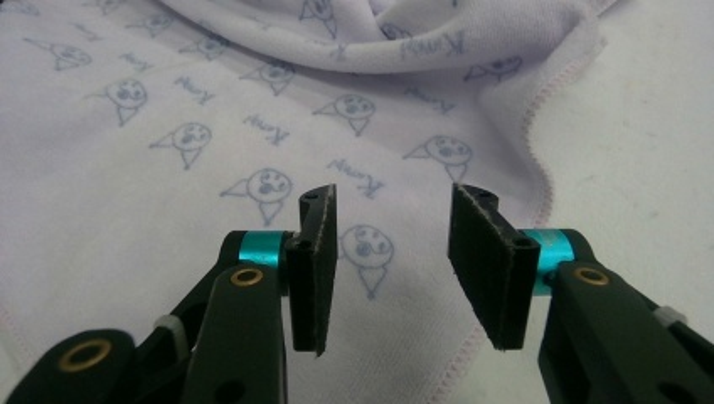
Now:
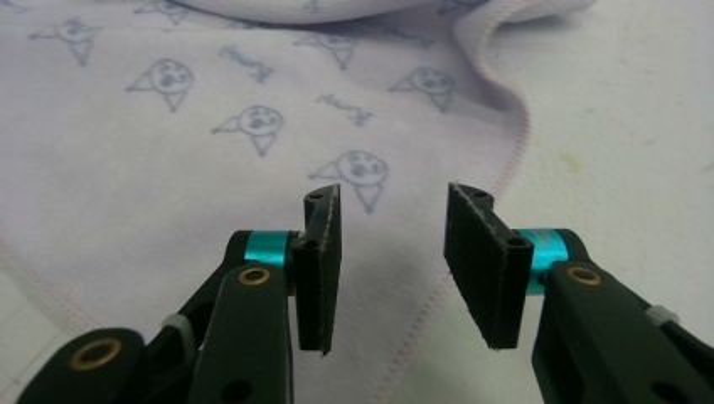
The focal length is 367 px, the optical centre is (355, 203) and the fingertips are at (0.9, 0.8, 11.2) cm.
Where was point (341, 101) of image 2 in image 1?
[352, 167]
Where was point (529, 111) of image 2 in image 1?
[553, 186]
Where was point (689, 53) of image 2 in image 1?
[692, 114]
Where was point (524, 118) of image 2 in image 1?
[549, 193]
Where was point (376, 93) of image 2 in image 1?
[389, 159]
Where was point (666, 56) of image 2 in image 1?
[668, 117]
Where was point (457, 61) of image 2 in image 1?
[479, 130]
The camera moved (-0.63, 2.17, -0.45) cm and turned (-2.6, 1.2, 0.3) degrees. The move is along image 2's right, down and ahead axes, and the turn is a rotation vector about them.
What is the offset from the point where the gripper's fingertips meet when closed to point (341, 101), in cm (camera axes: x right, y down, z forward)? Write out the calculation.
In image 1: (352, 167)
Lens distortion: small
Corrected for the turn = (352, 167) rotated by (2.6, -1.2, -0.3) degrees = (344, 150)
Parallax in y = 150 - 101 = 49 px
Pixels from centre = 150 - 203 = -53 px
Depth = (focal length * move down - pixels from centre * move ahead) / parallax = (367 * 2.17 - (-53) * (-0.45)) / 49 = (796.39 - 23.85) / 49 = 772.54 / 49 = 15.8 cm
Right of the camera = (x - centre x) * depth / focal length = (341 - 355) * 15.8 / 367 = -0.6 cm
Down from the camera = (y - centre y) * depth / focal length = (101 - 203) * 15.8 / 367 = -4.4 cm
From the fingertips = (right, down, depth) - fingertips = (-0.6, -4.4, 15.8) - (0.9, 0.8, 11.2) = (-1.5, -5.2, 4.6) cm
Between the fingers? no
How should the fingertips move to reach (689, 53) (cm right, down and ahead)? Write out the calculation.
In image 1: (692, 114)
Lens distortion: small
Corrected for the turn = (692, 114) rotated by (2.6, -1.2, -0.3) degrees = (682, 96)
Parallax in y = 96 - 53 = 43 px
Pixels from centre = 96 - 203 = -107 px
Depth = (focal length * move down - pixels from centre * move ahead) / parallax = (367 * 2.17 - (-107) * (-0.45)) / 43 = (796.39 - 48.15) / 43 = 748.24 / 43 = 17.4 cm
Right of the camera ≈ 16.0 cm
Down from the camera ≈ -7.2 cm
From the fingertips = (right, down, depth) - fingertips = (16.0, -7.2, 17.4) - (0.9, 0.8, 11.2) = (15.1, -8.0, 6.2) cm
Between the fingers? no
